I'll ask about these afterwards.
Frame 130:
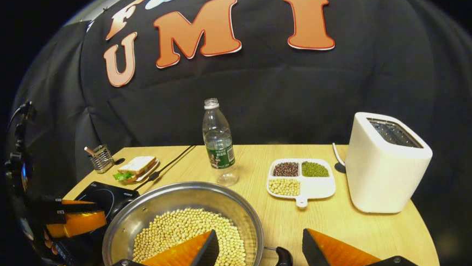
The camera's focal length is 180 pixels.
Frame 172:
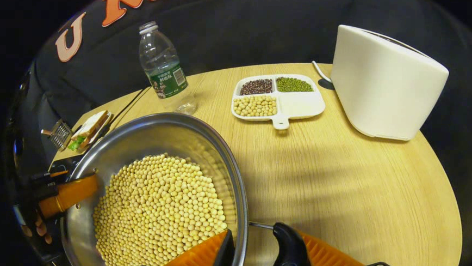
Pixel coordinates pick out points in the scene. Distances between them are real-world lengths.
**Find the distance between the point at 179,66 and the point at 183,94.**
63 mm

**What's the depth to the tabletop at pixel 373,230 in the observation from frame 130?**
189 mm

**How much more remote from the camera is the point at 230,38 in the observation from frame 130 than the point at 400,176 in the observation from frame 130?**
350 mm

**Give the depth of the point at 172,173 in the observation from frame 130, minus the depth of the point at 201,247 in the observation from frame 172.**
420 mm

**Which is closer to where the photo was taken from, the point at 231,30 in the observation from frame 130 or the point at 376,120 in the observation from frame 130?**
The point at 376,120 in the observation from frame 130

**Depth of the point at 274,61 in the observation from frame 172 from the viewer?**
524 mm

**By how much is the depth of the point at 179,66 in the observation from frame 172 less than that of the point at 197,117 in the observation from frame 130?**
425 mm

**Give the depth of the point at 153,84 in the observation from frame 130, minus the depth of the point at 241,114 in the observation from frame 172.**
412 mm

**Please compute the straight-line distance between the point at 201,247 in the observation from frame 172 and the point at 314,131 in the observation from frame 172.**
218 mm

